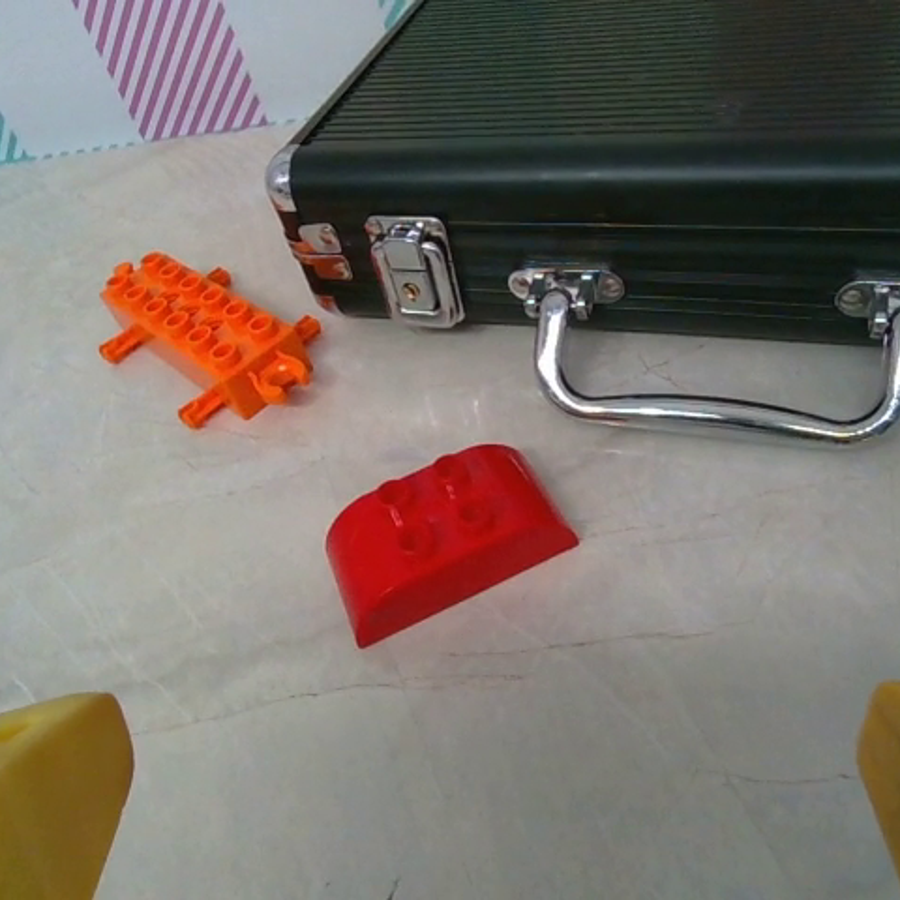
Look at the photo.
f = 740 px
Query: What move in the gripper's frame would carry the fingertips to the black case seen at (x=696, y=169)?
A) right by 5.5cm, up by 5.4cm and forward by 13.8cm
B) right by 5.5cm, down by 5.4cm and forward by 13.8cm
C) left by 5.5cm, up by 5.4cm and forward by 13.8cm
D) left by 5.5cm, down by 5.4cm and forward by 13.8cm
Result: A) right by 5.5cm, up by 5.4cm and forward by 13.8cm
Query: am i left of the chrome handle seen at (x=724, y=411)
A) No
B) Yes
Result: B) Yes
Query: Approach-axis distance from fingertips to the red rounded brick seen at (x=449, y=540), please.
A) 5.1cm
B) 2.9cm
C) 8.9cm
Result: C) 8.9cm
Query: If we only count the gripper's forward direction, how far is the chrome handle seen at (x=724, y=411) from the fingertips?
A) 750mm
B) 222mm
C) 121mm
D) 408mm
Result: C) 121mm
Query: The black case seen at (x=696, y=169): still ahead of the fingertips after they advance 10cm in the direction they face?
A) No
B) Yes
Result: B) Yes
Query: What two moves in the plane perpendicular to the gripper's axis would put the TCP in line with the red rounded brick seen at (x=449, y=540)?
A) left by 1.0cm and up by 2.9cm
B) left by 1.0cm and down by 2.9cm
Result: B) left by 1.0cm and down by 2.9cm
